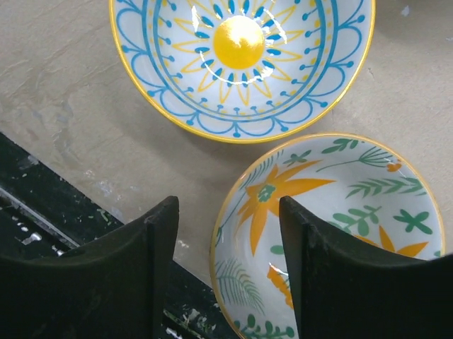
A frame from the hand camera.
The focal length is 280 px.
Considering only the image's vertical axis, the way the leaf bowl @ 340,205 lies from the sun bowl @ 241,63 is down.
To reach the sun bowl @ 241,63, the leaf bowl @ 340,205 would have to move horizontally in the image, toward the left.
